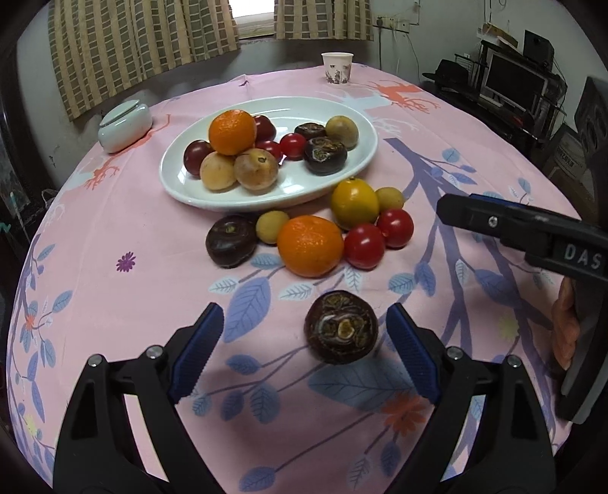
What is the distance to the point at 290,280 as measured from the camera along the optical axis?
0.543 feet

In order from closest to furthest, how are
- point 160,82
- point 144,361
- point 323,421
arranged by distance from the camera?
point 144,361
point 323,421
point 160,82

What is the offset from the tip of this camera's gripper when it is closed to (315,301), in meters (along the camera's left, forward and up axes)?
(-0.007, 0.004, -0.001)

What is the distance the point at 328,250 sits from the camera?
5.81 inches

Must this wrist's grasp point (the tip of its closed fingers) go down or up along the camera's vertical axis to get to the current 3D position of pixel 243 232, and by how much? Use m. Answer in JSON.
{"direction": "up", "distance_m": 0.041}

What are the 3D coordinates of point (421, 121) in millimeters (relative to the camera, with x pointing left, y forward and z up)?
(-198, 320, 203)

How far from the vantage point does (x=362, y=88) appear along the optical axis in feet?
1.409

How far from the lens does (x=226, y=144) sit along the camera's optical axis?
188mm

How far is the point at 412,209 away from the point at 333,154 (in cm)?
9.4

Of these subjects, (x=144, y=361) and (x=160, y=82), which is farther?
(x=160, y=82)

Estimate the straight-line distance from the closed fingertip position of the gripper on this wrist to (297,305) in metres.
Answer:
0.025

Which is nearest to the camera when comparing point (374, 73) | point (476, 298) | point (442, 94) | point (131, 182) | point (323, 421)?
point (323, 421)

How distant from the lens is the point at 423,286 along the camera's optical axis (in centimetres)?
15.4

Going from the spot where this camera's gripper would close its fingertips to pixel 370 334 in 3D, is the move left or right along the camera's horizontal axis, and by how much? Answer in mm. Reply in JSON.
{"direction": "right", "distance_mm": 38}

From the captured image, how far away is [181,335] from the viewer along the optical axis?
82 mm

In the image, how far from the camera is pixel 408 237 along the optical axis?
0.539 ft

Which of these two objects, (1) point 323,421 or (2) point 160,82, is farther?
(2) point 160,82

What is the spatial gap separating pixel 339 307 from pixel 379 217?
0.083 metres

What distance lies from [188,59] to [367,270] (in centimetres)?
98.7

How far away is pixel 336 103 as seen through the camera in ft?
0.962

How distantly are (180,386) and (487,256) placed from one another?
234 millimetres

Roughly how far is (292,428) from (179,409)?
74 millimetres

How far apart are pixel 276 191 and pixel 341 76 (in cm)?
40.7

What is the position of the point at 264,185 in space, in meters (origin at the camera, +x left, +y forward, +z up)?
(0.036, 0.205, 0.051)

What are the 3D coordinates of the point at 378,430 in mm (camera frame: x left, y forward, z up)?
(-43, 96, -108)

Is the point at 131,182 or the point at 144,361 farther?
the point at 131,182

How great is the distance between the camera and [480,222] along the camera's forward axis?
9.6 cm
